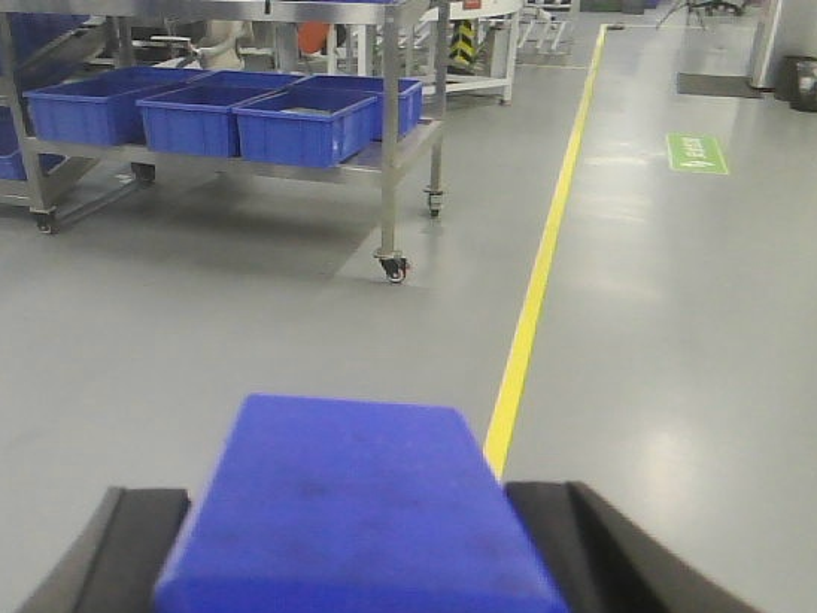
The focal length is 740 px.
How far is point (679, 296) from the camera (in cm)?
228.1
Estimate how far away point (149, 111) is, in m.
2.422
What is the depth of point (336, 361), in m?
2.004
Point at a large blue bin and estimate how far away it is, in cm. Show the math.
Pixel: (357, 573)
Opposite edges: (170, 556), (537, 556)
Span in the image = 537 − 170 = 367 px
Actual span ≈ 4.0 cm
Depth = focal length × actual span ÷ span in the image = 740 × 4.0 ÷ 367 = 8.1 cm
